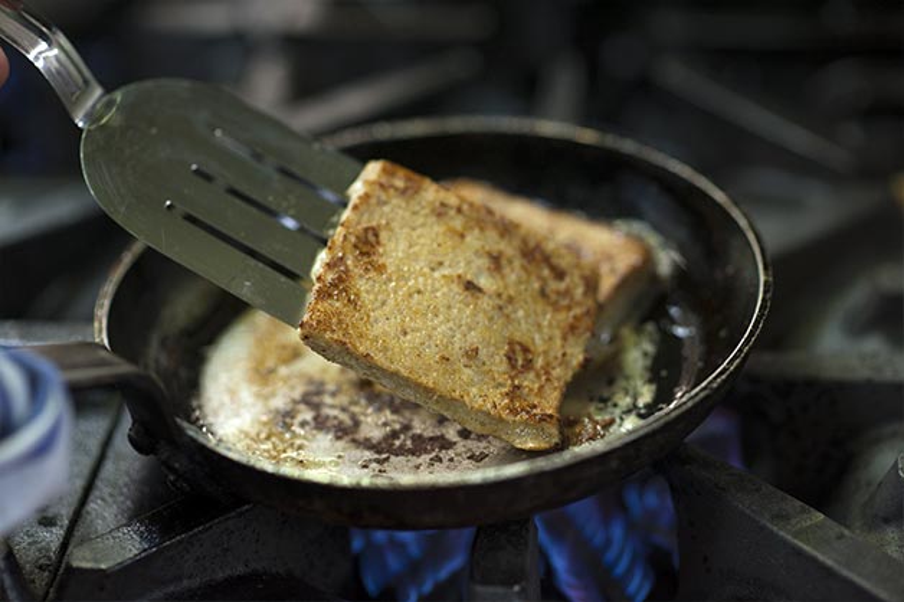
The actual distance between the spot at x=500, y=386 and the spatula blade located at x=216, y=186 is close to 12.9cm.
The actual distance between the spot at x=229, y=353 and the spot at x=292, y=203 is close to 6.9cm.
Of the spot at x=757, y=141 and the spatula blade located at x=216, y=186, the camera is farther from the spot at x=757, y=141.
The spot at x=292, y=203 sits 54.0cm from the camera.
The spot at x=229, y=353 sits 57.0cm from the camera.
